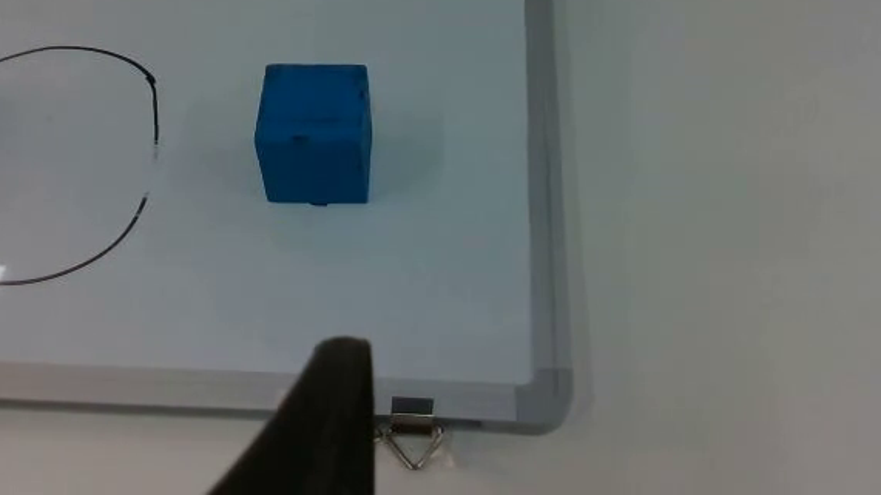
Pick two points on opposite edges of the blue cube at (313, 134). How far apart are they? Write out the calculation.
Real size ≈ 6.8 cm
Edge pixels: (312, 204), (315, 65)
Apparent size = √((315 − 312)² + (204 − 65)²) = 139 px
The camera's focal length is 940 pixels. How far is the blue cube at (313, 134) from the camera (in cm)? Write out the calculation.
Distance from the camera = focal length × real size ÷ apparent size = 940 × 6.8 ÷ 139 = 46.0 cm
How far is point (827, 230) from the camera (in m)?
0.452
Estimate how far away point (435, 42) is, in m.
0.536
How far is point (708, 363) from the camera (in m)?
0.410
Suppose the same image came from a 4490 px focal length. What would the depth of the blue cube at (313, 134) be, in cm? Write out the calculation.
Distance from the camera = focal length × real size ÷ apparent size = 4490 × 6.8 ÷ 139 = 219.7 cm
